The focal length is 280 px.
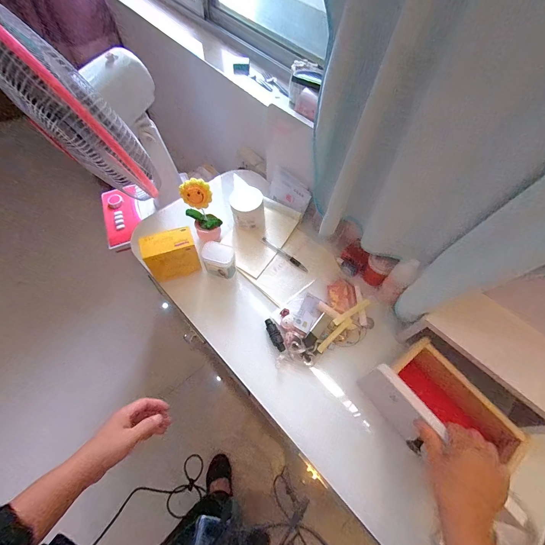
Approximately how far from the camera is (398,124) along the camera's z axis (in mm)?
396

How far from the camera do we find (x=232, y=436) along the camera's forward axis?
1.164 metres

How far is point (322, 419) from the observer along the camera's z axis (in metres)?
0.519

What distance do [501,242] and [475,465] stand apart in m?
0.283

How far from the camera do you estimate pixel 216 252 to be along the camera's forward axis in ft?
1.904

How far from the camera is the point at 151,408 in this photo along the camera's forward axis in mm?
449

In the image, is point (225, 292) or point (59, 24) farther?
point (59, 24)

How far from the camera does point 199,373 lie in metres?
1.239

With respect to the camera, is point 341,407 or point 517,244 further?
point 341,407

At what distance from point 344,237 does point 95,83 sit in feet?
2.044

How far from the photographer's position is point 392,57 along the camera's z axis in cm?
34.4

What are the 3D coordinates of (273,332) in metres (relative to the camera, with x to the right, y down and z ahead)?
(0.002, 0.119, 0.562)

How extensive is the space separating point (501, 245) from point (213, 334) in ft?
1.656

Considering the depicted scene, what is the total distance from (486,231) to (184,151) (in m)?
1.041

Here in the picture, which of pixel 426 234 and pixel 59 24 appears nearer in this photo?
pixel 426 234

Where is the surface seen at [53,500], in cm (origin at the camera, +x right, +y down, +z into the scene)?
(-25.9, 26.9, 33.6)

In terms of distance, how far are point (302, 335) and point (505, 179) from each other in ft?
1.279

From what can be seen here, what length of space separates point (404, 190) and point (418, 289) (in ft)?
0.577

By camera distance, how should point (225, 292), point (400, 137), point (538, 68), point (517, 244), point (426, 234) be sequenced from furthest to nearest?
1. point (225, 292)
2. point (426, 234)
3. point (400, 137)
4. point (517, 244)
5. point (538, 68)

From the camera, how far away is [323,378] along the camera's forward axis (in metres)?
0.539

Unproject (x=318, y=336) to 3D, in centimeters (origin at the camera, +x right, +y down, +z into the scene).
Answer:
(8.9, 12.6, 55.7)

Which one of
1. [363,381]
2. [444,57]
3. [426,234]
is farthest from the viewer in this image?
[363,381]

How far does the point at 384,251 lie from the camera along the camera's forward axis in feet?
1.815
